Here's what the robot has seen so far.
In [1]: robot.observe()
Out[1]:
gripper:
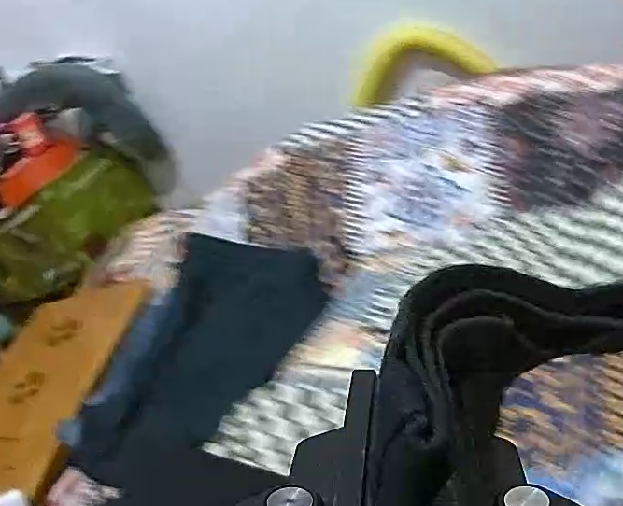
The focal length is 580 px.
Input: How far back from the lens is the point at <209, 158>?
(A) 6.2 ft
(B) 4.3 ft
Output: (A)
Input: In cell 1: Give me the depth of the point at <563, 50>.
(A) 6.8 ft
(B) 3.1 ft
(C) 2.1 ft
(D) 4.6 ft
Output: (D)
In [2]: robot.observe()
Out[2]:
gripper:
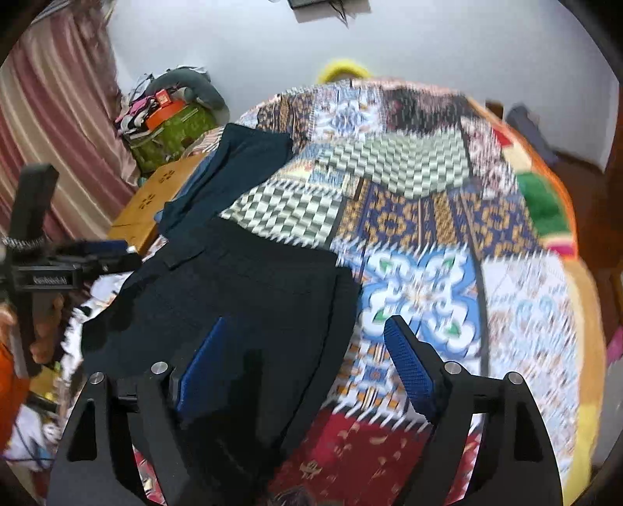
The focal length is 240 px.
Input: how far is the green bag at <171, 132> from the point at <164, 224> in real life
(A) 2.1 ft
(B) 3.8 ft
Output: (B)
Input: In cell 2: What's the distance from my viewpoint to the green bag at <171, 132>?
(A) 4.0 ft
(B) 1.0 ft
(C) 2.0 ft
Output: (A)
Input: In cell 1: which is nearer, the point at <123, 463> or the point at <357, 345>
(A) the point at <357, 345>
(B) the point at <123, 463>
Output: (A)
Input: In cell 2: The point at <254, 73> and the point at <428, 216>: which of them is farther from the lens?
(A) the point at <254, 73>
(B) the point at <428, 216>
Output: (A)
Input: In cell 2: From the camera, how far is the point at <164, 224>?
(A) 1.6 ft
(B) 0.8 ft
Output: (A)
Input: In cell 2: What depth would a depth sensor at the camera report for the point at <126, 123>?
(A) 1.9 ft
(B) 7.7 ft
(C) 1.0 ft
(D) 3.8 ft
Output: (D)
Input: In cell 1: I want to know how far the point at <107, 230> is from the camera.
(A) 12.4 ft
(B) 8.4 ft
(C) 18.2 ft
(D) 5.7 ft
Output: (D)
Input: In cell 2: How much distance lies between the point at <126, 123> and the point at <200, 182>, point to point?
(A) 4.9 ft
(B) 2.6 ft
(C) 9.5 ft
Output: (A)
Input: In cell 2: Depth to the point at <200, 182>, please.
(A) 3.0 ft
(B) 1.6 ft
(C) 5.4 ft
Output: (B)
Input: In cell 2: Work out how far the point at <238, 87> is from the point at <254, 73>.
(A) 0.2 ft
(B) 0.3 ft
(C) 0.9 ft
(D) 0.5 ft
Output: (D)
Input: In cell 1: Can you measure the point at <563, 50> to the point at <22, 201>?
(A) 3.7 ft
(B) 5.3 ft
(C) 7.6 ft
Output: (B)
